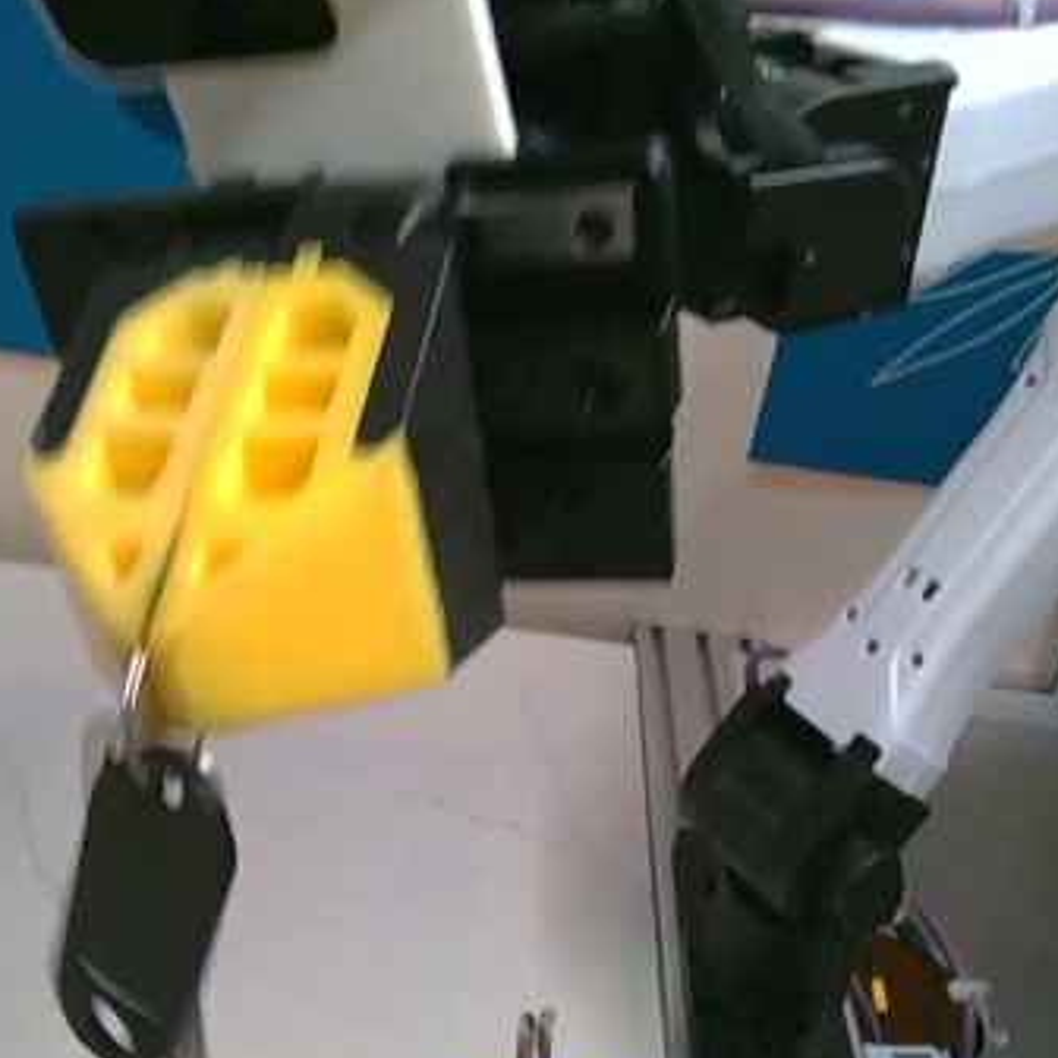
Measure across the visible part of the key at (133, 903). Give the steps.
Real size ≈ 1.7 cm
Endpoints: (72, 891), (217, 920)
Size in pixels = √((217 − 72)² + (920 − 891)²) = 148 px
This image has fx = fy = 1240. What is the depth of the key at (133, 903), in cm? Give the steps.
Depth = focal length × real size / size in pixels = 1240 × 1.7 / 148 = 14.2 cm
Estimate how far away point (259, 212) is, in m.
0.182
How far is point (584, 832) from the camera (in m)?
0.642
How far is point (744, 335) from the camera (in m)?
0.716
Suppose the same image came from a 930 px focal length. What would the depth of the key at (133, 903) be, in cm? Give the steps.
Depth = focal length × real size / size in pixels = 930 × 1.7 / 148 = 10.7 cm
